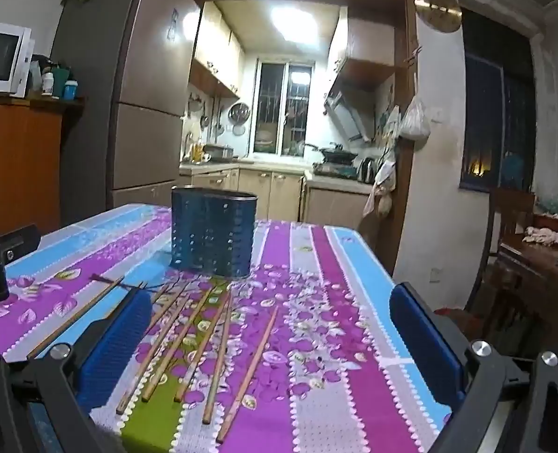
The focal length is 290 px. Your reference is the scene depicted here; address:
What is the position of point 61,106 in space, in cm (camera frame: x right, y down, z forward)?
(-86.6, -46.5, 82.7)

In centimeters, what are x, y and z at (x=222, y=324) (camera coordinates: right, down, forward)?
(-7.2, 12.6, 35.0)

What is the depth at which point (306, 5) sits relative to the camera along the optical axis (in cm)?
199.9

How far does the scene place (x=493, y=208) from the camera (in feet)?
4.981

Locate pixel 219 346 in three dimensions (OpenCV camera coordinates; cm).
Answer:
(-6.7, 13.9, 30.4)

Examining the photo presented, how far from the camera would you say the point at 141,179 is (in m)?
1.173

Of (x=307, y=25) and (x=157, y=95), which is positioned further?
(x=307, y=25)

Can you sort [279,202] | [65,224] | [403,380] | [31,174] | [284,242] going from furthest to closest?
[279,202], [65,224], [31,174], [284,242], [403,380]

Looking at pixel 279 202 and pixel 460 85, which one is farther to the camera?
pixel 279 202

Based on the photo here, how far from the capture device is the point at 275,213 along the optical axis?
345.6 cm

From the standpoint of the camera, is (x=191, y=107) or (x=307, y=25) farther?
(x=191, y=107)

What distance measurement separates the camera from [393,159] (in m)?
1.604

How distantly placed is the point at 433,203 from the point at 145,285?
1.633 meters

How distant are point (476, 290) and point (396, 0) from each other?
199.5 centimetres

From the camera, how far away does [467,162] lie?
1.524 meters

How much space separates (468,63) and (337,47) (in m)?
1.162

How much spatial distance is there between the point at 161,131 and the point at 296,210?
89.99 inches

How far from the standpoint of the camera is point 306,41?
113.35 inches

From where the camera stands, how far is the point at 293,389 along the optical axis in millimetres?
253

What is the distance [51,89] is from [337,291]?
3.811 feet

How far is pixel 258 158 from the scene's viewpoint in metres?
3.758

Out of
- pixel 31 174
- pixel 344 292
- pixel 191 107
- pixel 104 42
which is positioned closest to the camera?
pixel 344 292

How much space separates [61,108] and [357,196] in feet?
5.729
